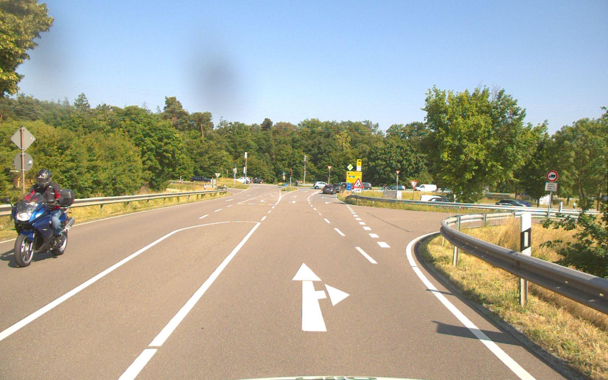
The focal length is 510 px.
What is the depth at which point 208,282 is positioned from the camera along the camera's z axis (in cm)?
810

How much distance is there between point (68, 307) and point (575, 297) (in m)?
5.80

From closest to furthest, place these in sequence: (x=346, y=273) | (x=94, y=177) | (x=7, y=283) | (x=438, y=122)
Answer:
(x=7, y=283) → (x=346, y=273) → (x=438, y=122) → (x=94, y=177)

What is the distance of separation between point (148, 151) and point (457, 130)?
4108cm

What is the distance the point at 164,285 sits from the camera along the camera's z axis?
7.81 metres

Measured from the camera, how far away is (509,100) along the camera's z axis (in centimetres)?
4132

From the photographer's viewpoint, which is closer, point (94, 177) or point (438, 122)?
point (438, 122)

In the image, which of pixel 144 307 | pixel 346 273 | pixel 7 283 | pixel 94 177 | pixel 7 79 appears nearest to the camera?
pixel 144 307

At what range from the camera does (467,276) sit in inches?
356

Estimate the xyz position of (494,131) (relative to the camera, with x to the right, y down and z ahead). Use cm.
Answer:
(1528, -435, 4214)

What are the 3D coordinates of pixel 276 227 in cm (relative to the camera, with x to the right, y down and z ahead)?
(-122, 146, 1930)

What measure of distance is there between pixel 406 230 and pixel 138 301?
48.1 ft

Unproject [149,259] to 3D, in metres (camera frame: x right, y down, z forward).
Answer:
(-3.25, 1.41, 10.43)

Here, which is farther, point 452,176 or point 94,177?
point 94,177

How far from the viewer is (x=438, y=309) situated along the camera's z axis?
6716mm

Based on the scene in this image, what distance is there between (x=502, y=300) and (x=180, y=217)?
722 inches

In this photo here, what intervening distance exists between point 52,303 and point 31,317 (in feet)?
2.09

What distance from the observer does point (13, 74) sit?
13952mm

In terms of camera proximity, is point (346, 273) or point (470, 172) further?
point (470, 172)

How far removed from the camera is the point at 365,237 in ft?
53.3

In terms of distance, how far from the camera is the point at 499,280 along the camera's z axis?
9500 millimetres

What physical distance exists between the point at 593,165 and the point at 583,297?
24.4ft

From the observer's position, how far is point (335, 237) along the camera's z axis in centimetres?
1595
